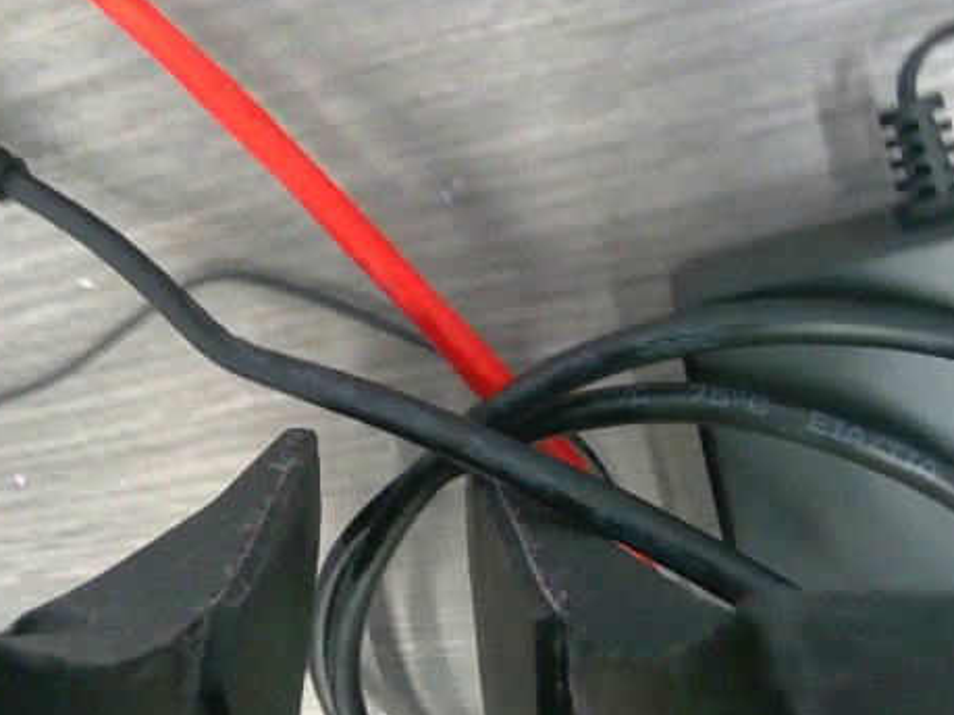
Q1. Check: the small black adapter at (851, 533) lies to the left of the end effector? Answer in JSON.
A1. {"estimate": false}

